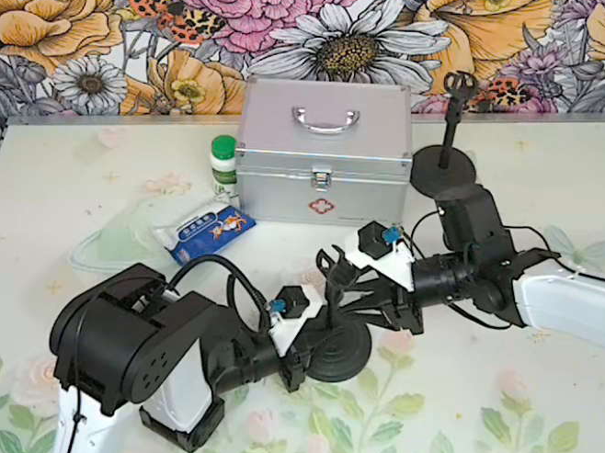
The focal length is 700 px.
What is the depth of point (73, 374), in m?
0.583
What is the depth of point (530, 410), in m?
0.903
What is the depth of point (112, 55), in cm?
117.8
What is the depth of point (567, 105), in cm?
127.3
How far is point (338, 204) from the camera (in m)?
1.055
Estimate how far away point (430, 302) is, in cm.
80.6
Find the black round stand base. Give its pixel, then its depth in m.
(426, 171), 1.157 m
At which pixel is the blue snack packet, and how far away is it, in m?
(203, 237), 1.042 m
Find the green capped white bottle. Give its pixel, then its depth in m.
(222, 156), 1.056 m
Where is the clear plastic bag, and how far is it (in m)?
(137, 237), 1.076 m
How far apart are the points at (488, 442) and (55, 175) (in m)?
0.784
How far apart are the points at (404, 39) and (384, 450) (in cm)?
64.1
